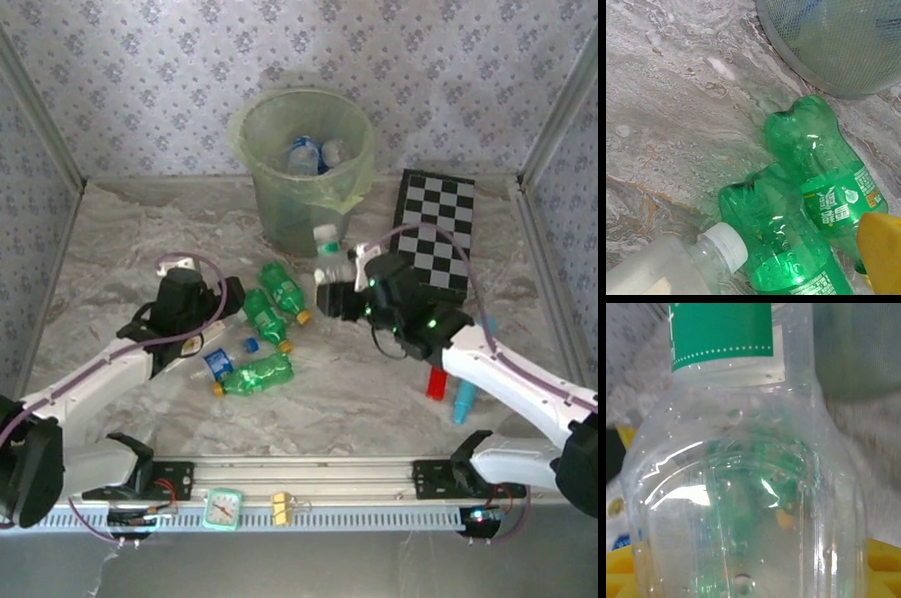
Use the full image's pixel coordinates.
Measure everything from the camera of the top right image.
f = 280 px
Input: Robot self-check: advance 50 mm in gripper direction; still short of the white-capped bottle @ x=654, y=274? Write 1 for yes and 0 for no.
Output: 0
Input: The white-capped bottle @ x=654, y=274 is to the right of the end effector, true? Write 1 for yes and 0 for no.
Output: 0
